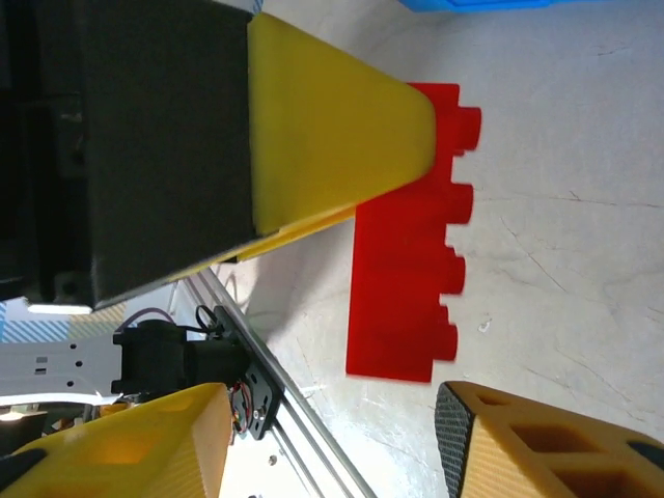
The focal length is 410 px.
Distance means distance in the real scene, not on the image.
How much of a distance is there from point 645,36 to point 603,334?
0.501ft

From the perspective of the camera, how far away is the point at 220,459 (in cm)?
8.6

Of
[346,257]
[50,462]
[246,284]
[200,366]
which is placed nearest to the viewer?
[50,462]

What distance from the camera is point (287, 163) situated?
64mm

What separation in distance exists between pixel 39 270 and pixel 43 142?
0.02 meters

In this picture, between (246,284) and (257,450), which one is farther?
(246,284)

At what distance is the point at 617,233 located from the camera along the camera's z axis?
0.20 m

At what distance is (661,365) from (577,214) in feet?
0.27

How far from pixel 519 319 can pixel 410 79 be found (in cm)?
21.1

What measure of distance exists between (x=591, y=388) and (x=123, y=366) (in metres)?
0.39

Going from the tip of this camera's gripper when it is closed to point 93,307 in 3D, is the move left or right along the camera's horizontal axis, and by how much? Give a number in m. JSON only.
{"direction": "left", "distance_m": 0.042}

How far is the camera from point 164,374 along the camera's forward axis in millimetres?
422

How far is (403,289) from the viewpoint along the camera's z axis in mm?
88

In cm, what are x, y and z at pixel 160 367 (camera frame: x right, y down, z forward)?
(-17.3, 12.2, 42.1)

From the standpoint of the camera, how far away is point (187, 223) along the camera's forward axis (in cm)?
6.5

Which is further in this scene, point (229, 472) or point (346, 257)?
point (229, 472)

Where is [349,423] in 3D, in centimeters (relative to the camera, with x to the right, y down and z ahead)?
(1.9, 14.8, 34.7)

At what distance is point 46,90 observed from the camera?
2.82 inches

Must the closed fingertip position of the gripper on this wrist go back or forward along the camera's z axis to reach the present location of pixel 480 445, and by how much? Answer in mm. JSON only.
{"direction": "back", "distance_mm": 24}

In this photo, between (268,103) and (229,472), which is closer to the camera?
(268,103)

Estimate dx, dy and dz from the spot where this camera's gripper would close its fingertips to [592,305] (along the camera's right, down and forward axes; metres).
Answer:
(0.137, -0.006, 0.118)

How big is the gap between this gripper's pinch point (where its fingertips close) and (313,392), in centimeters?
31.5

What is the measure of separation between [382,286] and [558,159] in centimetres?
19.8

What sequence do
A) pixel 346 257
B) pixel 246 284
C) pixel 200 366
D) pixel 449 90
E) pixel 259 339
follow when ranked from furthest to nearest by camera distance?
pixel 246 284 → pixel 259 339 → pixel 200 366 → pixel 346 257 → pixel 449 90

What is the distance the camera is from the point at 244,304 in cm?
53.2

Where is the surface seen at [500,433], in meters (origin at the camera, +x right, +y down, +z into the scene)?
(0.028, 0.030, 0.066)

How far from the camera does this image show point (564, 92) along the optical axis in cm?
23.4
